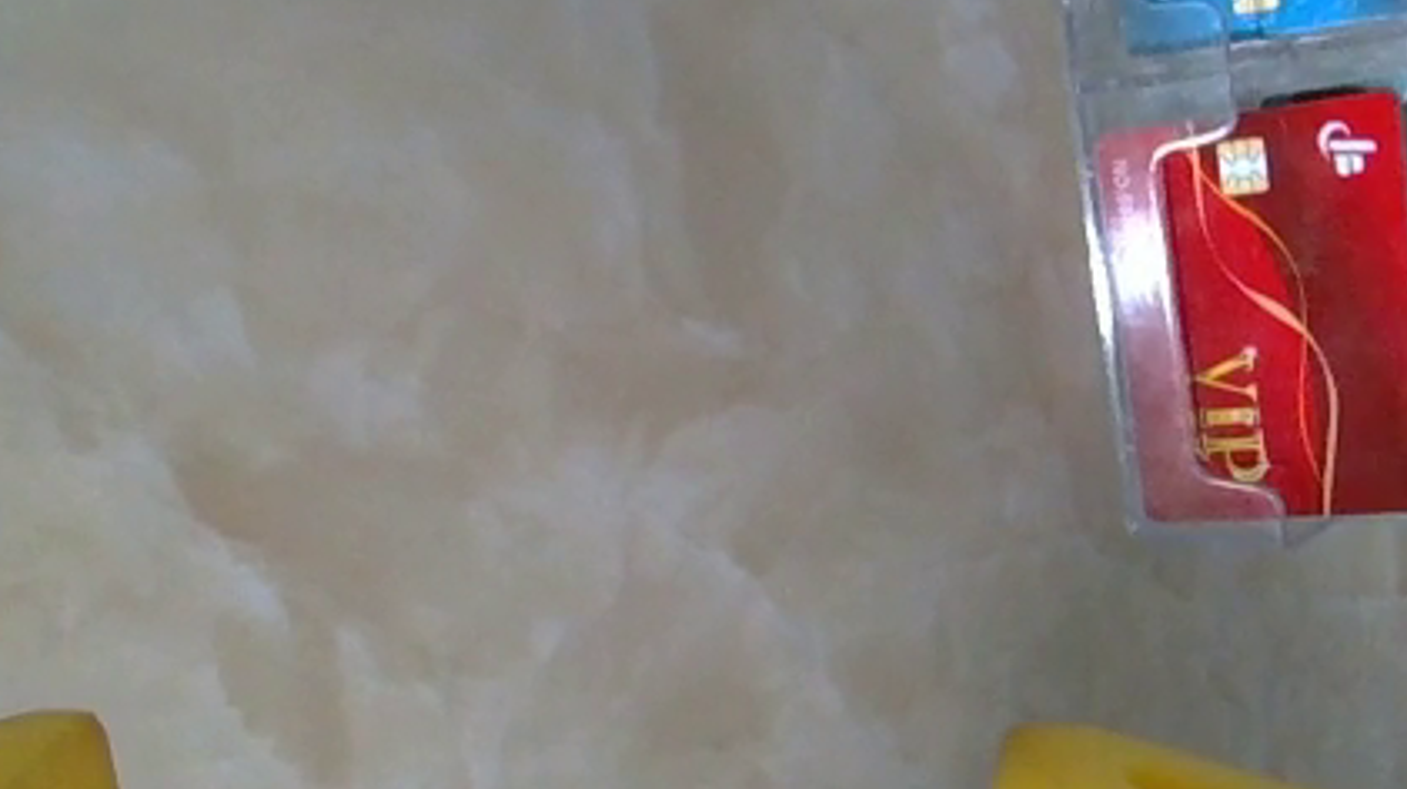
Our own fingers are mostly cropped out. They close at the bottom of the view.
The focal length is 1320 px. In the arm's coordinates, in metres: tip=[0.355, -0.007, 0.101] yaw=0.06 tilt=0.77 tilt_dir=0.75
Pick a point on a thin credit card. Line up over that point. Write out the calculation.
Thin credit card: pixel (1288, 212)
Spot straight below the gripper: (133, 581)
Error right in the picture ≈ 0.214 m
Error up in the picture ≈ 0.054 m
Picture right, in the arm's axes = (cos(yaw), sin(yaw)) = (cos(0.06), sin(0.06)) = (0.998, 0.060)
Picture up, in the arm's axes = (-sin(yaw), cos(yaw)) = (-0.060, 0.998)
Move = error right × picture right + error up × picture up = 0.214 × (0.998, 0.060) + 0.054 × (-0.060, 0.998) = (0.210, 0.067) m
Target = tip + move = (0.355, -0.007) + (0.210, 0.067) = (0.565, 0.060) m
Distance to move = √(0.210² + 0.067²) = 0.220 m
Lined up to begin with (within 0.02 m)? 0.220 ≥ 0.02, so no
